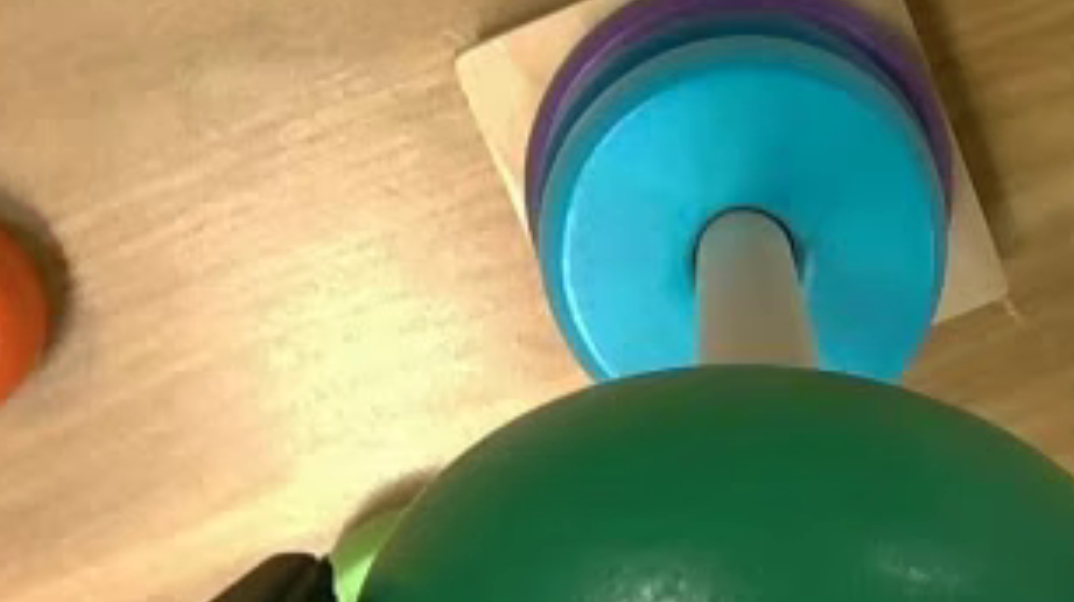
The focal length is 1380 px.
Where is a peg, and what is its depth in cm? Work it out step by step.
Pixel: (750, 292)
Edge pixels: (698, 291), (800, 287)
Apparent span = sqrt((800 - 698)^2 + (291 - 287)^2) = 102 px
True span: about 1.3 cm
Distance from the camera = focal length * true span / apparent span = 1380 * 1.3 / 102 = 17.6 cm
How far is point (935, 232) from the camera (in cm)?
21.2
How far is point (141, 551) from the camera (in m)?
0.294
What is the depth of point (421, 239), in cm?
28.4
